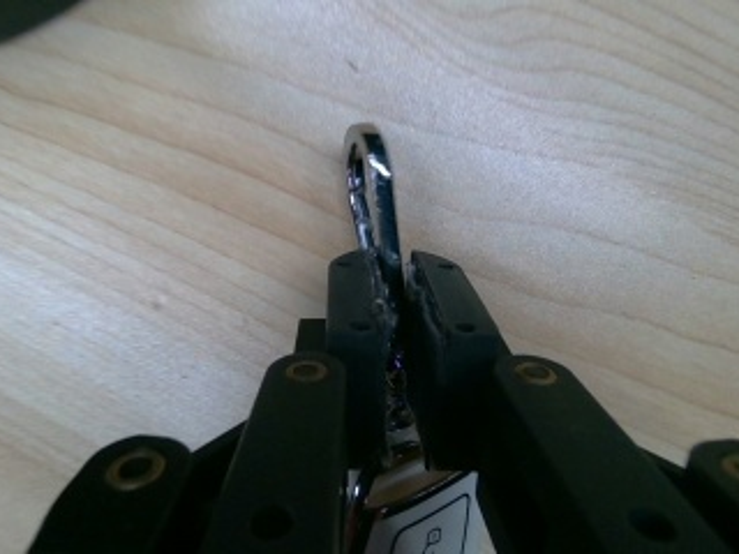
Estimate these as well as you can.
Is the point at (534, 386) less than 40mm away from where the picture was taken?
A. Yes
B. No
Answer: B. No
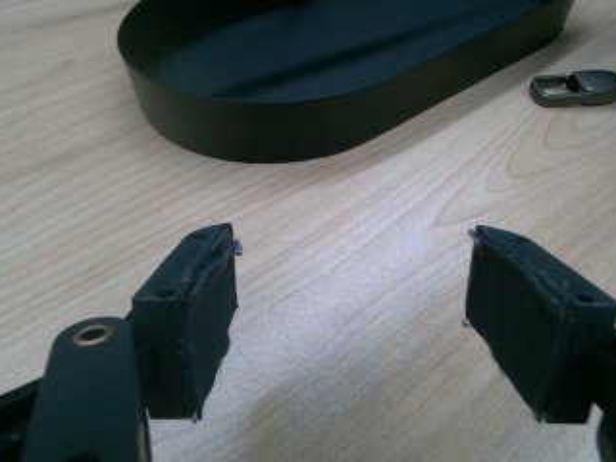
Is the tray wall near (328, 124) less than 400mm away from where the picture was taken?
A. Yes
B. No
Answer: A. Yes
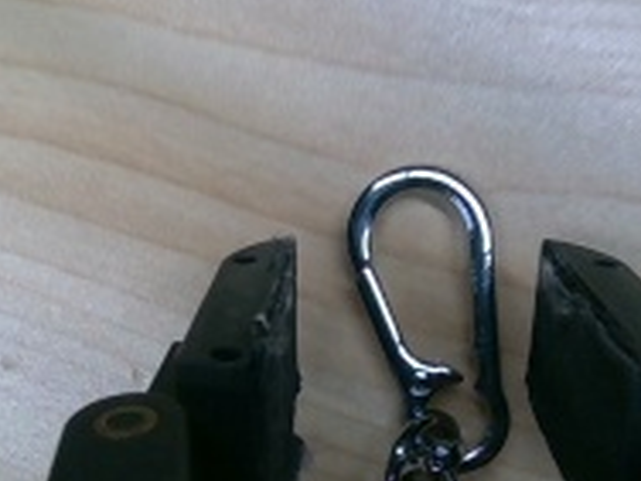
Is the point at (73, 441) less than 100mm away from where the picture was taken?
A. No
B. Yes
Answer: B. Yes
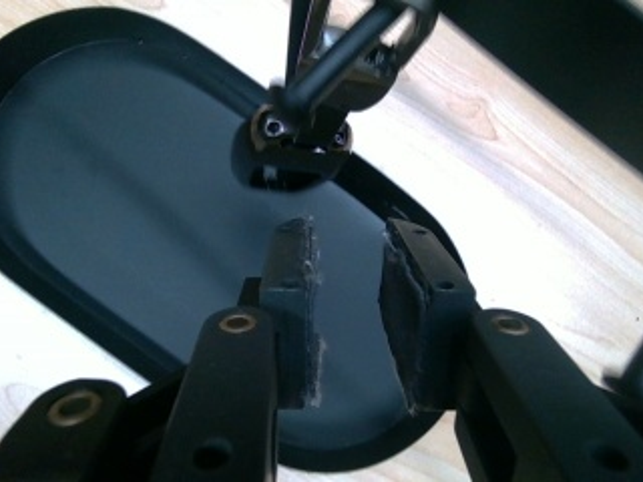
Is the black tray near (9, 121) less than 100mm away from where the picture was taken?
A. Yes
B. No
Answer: B. No
